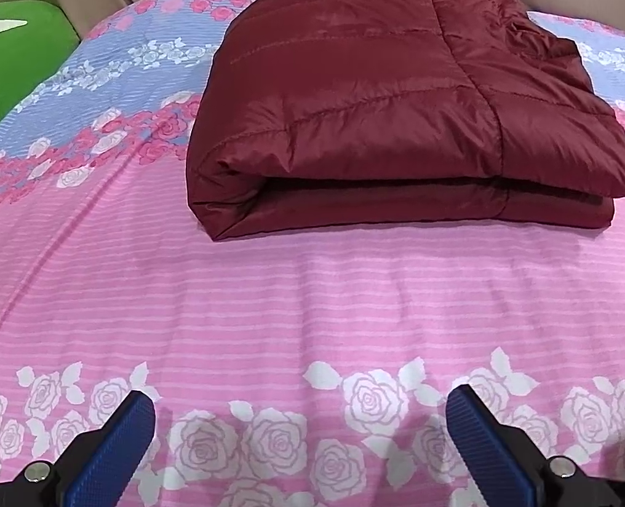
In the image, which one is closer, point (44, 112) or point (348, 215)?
point (348, 215)

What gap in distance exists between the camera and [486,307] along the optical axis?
0.146 meters

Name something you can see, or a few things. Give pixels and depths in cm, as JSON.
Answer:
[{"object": "pink rose-print bedspread", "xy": [299, 313], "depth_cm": 15.3}, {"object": "dark red quilted jacket", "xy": [397, 104], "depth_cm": 15.2}]

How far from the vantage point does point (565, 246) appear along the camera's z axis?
6.54 inches

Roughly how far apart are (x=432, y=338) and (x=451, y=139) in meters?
0.083

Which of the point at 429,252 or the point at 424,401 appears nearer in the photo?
the point at 424,401

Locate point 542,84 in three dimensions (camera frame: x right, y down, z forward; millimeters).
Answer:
(121, -91, 157)

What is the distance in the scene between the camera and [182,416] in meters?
0.122

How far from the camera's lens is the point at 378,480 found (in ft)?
0.332

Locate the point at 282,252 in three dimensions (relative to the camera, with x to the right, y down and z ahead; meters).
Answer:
(-0.015, 0.000, 0.180)

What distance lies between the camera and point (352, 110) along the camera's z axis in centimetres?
15.4

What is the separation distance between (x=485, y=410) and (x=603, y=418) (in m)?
0.066

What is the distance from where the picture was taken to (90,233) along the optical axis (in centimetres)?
21.0

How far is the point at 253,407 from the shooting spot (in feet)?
0.407

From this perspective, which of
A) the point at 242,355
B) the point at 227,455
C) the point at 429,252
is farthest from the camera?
the point at 429,252

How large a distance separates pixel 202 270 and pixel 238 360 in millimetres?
56

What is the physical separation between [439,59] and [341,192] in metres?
0.089

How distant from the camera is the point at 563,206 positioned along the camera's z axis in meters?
0.164
